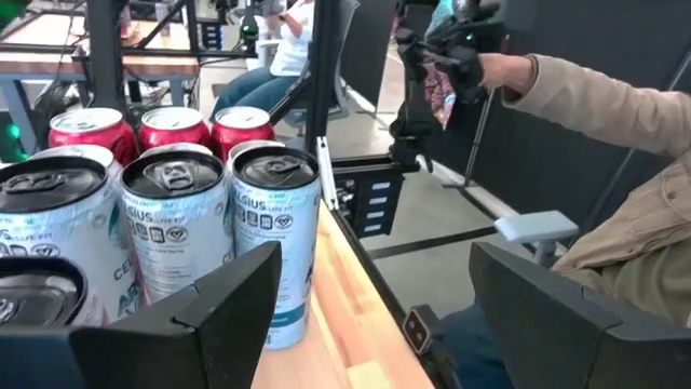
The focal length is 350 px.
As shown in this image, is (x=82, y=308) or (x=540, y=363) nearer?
(x=540, y=363)

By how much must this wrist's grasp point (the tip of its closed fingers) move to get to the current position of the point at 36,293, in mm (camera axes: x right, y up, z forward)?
(-122, -15, 15)

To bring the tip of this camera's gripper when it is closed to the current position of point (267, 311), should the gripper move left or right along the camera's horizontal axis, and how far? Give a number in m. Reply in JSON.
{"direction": "left", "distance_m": 0.031}

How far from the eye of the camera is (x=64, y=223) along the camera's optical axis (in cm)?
16.7

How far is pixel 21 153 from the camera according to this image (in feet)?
5.324

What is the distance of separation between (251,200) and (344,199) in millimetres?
656

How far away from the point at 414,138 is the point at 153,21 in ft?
5.436

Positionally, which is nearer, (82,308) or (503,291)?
(503,291)

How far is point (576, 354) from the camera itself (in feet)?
0.212

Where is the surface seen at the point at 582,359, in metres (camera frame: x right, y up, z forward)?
(0.043, -0.030, 0.063)

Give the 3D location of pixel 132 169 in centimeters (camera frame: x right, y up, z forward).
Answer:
(-12.3, 1.6, 19.9)

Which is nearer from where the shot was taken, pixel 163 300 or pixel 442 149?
pixel 163 300

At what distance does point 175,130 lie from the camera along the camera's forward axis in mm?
325

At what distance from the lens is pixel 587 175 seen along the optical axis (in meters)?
1.862

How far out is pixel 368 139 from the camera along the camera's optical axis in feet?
10.081

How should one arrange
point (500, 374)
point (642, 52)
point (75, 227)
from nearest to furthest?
1. point (75, 227)
2. point (500, 374)
3. point (642, 52)

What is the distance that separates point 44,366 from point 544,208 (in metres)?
2.420

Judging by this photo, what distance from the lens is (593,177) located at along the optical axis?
184.5 centimetres

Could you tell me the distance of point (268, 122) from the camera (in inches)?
14.35

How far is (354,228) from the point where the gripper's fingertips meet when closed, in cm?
79.8

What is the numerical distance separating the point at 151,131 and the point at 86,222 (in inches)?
6.82

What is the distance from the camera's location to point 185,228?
191 mm

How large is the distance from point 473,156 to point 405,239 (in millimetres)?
913

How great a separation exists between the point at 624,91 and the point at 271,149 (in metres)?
0.595

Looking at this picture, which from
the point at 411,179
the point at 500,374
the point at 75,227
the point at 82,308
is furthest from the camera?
the point at 411,179

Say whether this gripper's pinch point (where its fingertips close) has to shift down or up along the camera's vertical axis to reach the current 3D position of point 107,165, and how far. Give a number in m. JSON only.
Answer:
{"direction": "up", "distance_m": 0.037}

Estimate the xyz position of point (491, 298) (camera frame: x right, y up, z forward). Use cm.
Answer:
(3.9, -2.7, 9.3)
